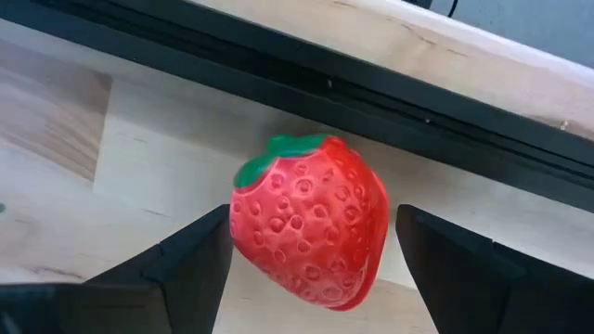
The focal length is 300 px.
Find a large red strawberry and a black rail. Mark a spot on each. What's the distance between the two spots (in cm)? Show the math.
Large red strawberry: pixel (311, 227), depth ~ 7.2 cm
Black rail: pixel (390, 102), depth ~ 8.8 cm
Difference in the image plane ~ 4.1 cm
Depth difference = 8.8 - 7.2 = 1.6 cm
Total distance = sqrt(difference in the image plane**2 + depth difference**2) = sqrt(4.1**2 + 1.6**2) = 4.4 cm
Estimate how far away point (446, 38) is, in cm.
9.4
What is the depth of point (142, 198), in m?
0.113
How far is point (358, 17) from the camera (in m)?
0.090
